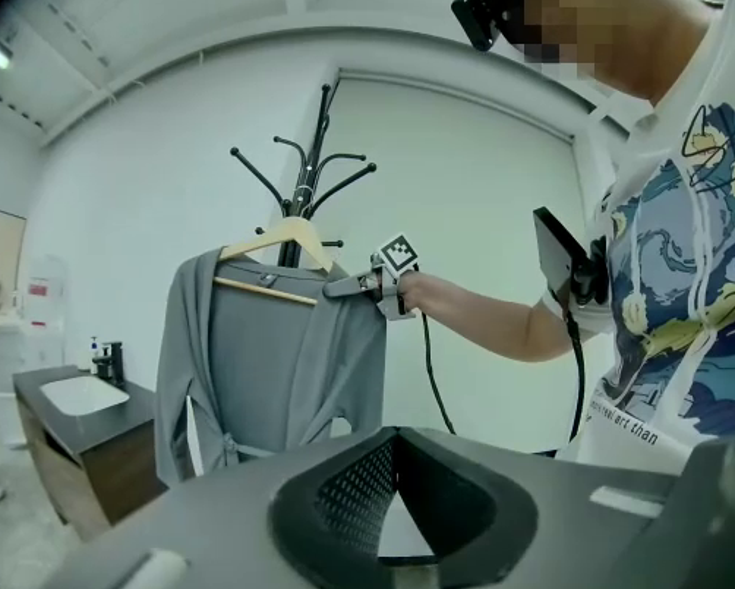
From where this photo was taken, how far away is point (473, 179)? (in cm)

About 97.9 cm

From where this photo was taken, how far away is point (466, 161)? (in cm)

About 99.4 cm

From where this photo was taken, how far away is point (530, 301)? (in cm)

About 89.2 cm

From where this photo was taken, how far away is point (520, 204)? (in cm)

About 95.9 cm

